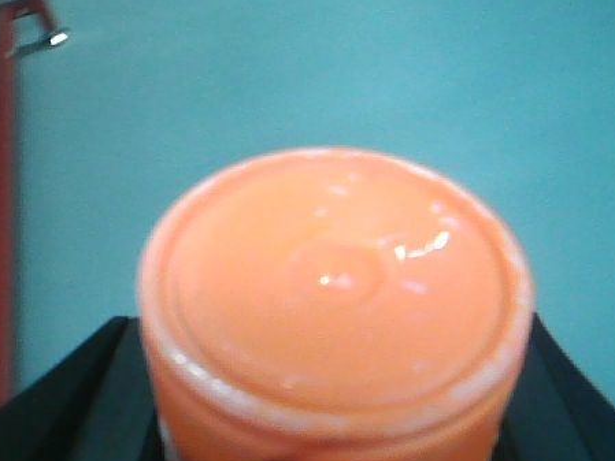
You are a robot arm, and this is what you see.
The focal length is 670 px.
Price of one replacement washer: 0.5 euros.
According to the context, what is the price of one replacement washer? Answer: One replacement washer is priced at 0.5 euros.
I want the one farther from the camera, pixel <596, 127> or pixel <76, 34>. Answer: Pixel <76, 34>.
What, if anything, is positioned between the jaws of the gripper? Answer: An orange, round-topped cylindrical object.
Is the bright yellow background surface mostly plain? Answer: It is mostly plain, but teal rather than yellow.
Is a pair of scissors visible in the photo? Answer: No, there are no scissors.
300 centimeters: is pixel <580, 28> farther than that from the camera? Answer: No.
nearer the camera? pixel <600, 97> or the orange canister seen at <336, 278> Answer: The orange canister seen at <336, 278>.
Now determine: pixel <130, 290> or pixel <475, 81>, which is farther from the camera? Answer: Pixel <475, 81>.
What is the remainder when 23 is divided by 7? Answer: The remainder is 2.
